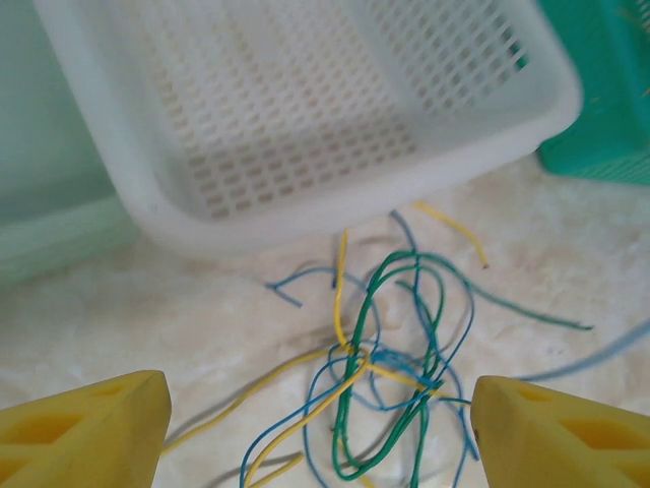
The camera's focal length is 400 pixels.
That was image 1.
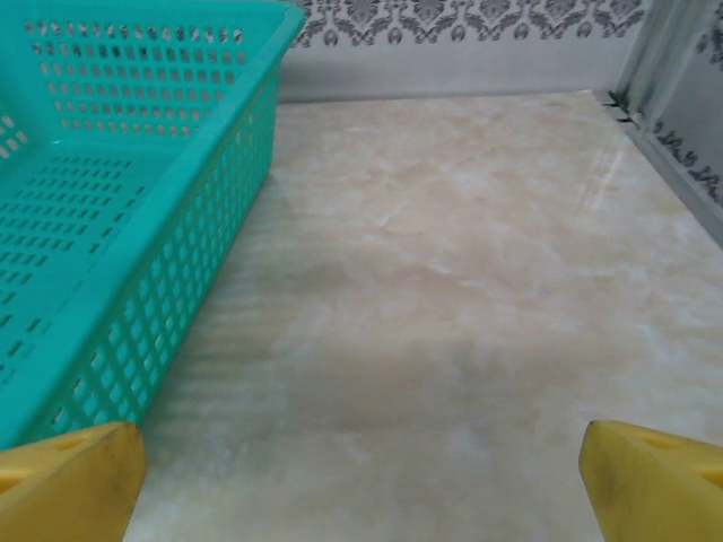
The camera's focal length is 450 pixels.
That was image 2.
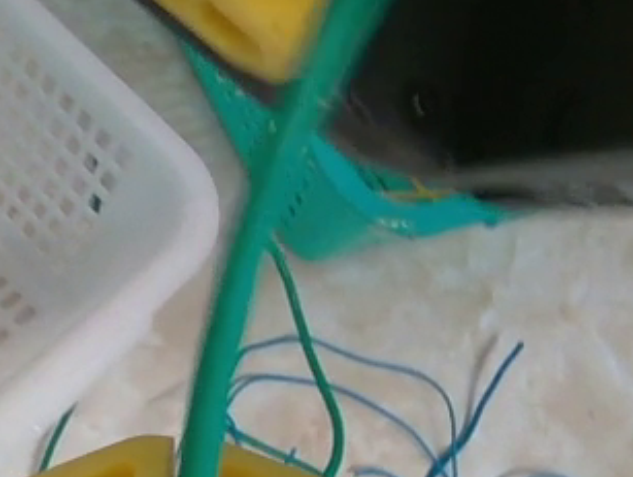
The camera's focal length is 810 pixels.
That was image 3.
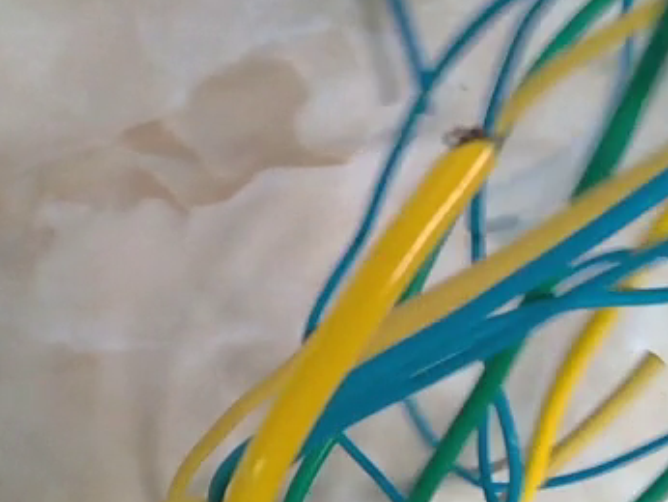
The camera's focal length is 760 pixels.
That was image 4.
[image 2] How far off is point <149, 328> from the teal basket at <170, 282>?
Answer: 0.8 inches
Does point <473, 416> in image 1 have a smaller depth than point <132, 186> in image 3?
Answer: yes
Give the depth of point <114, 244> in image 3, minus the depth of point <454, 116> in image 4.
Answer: 5.9 inches
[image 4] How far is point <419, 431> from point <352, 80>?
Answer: 2.9 inches
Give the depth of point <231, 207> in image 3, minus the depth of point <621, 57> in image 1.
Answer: 6.2 inches
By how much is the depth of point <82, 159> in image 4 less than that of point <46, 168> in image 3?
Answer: 7.0 inches
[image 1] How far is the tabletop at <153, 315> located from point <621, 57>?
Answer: 13.4 inches
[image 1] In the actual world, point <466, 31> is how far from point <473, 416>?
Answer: 10.5 inches
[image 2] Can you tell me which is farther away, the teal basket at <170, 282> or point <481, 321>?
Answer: point <481, 321>
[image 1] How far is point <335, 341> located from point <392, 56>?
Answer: 9.0 inches
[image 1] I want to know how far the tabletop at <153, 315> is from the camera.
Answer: 8.9 inches
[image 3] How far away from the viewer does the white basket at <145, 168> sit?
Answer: 11.6 inches
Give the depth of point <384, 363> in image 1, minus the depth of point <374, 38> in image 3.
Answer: 6.5 inches
